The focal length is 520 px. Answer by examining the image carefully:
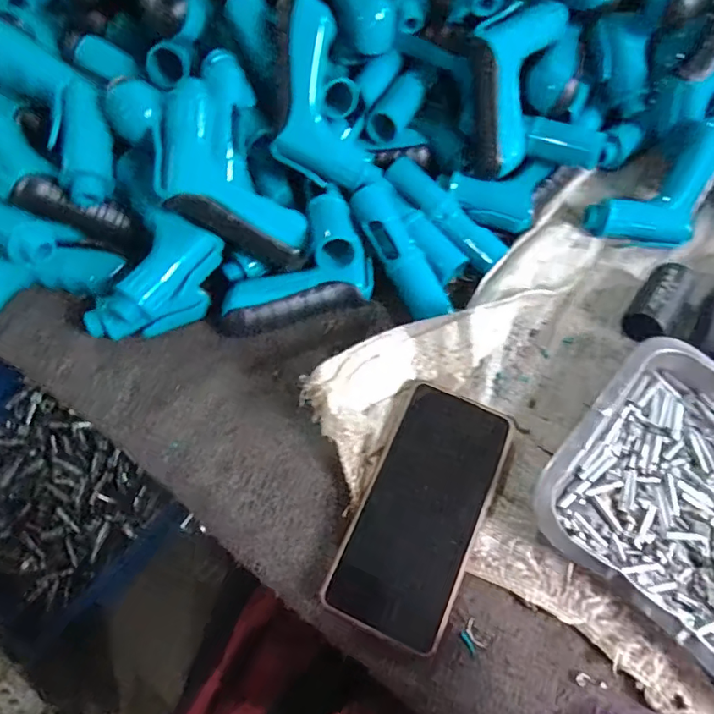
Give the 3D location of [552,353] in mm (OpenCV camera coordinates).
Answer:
(154, -3, 412)

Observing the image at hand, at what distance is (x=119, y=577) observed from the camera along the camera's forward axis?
74.9cm

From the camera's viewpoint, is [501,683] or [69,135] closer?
[501,683]

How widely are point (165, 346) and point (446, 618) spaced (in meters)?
0.269

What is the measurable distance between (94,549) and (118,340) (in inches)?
20.29

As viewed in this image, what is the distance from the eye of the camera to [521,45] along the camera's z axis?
1.368 feet

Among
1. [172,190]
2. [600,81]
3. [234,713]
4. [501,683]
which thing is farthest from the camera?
[600,81]

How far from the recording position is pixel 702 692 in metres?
0.310

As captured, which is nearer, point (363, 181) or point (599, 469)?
point (599, 469)

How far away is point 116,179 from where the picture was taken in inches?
14.98

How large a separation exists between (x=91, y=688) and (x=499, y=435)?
68.3 centimetres

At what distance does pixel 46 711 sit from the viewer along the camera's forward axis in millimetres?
604

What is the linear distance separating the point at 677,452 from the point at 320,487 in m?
0.248

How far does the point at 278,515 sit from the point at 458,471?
0.122 metres

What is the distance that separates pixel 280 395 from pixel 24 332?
0.657 feet

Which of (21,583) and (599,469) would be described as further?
(21,583)

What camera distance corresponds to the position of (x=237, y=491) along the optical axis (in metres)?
0.353

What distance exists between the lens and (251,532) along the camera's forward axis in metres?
0.344

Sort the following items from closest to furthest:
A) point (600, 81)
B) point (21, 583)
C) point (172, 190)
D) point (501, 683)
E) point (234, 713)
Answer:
1. point (501, 683)
2. point (172, 190)
3. point (234, 713)
4. point (600, 81)
5. point (21, 583)

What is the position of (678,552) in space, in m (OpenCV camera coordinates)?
(0.209, 0.128, 0.342)

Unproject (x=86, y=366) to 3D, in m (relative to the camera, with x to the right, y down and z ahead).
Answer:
(-0.197, 0.007, 0.383)

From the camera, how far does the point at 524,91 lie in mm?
432

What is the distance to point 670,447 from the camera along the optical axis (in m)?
0.364
